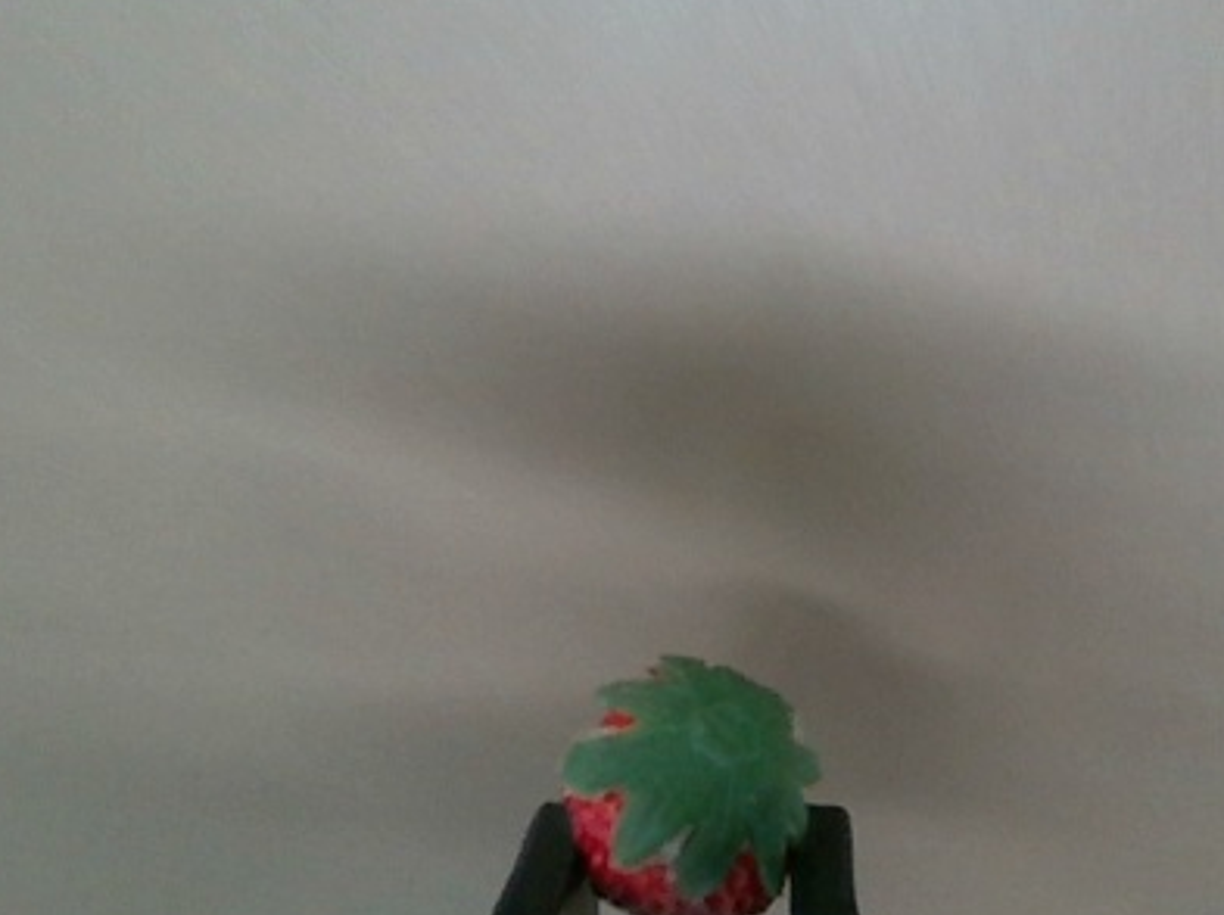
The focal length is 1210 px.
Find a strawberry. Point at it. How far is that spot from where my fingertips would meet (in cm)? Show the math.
Where the fingertips would meet: pixel (687, 877), depth ≈ 16.4 cm
Strawberry: pixel (686, 810), depth ≈ 14.2 cm
Ahead = object depth − fingertip depth = 14.2 − 16.4 = -2.2 cm
Right of the fingertips ≈ 0.1 cm
Down from the fingertips ≈ -1.6 cm
Total distance = √(ahead² + right² + down²) = √((-2.2)² + 0.1² + (-1.6)²) = 2.7 cm
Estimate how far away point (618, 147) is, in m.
0.206
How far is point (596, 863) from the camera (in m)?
0.145
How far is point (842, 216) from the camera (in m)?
0.208
